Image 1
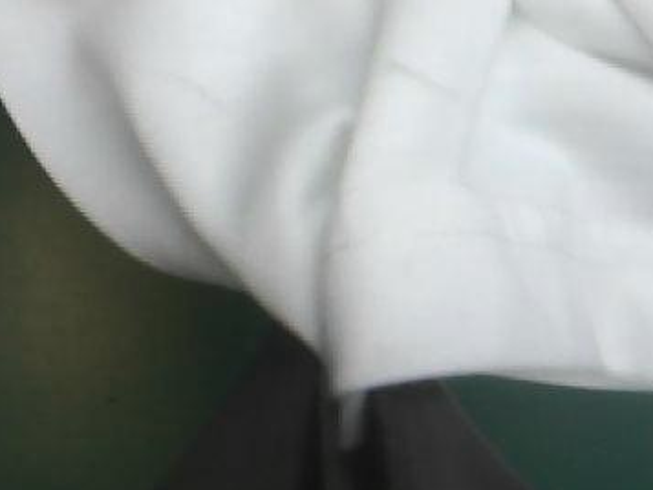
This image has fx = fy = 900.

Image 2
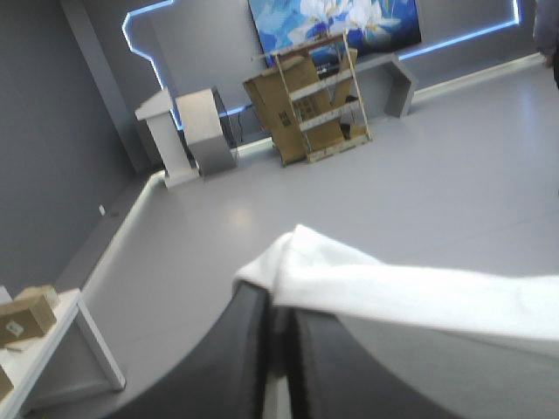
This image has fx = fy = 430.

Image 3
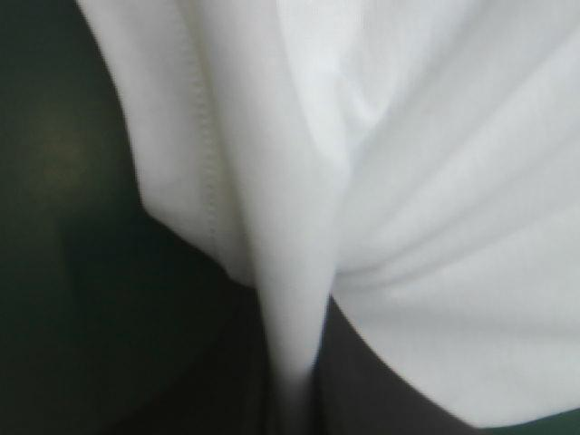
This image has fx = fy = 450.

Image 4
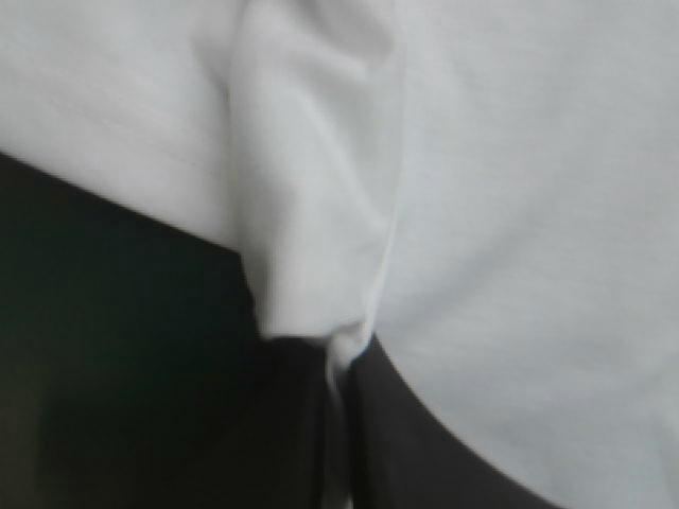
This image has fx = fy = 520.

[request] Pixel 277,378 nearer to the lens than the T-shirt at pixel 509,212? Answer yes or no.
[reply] Yes.
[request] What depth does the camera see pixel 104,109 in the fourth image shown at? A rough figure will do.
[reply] It's roughly 11 centimetres from the lens.
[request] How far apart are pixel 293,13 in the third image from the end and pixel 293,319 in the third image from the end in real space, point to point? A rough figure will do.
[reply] It comes to 475 centimetres.
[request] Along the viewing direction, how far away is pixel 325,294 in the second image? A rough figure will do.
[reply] Roughly 10 centimetres.
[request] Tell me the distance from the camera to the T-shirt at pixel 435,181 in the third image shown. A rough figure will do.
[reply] 11 centimetres from the camera.
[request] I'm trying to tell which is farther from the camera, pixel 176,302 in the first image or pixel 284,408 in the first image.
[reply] It would be pixel 176,302 in the first image.
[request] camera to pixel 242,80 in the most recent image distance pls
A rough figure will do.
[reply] 11 centimetres or so.
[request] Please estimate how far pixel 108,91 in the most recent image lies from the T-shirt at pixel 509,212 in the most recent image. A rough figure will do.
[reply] Roughly 10 centimetres in a straight line.
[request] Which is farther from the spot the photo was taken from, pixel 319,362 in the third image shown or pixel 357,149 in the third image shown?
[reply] Pixel 357,149 in the third image shown.
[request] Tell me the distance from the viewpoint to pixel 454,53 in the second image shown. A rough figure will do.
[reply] Pixel 454,53 in the second image shown sits about 475 centimetres away.
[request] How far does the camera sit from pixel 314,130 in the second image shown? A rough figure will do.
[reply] Close to 422 centimetres.
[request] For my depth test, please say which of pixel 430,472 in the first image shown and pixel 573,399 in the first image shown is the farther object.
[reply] Pixel 573,399 in the first image shown is more distant.
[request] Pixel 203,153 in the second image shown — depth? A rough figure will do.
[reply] I'd estimate 468 centimetres.
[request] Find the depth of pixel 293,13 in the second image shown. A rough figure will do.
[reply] Its depth is about 447 centimetres.
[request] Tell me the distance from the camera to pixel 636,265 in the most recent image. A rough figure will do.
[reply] It's roughly 14 centimetres from the lens.
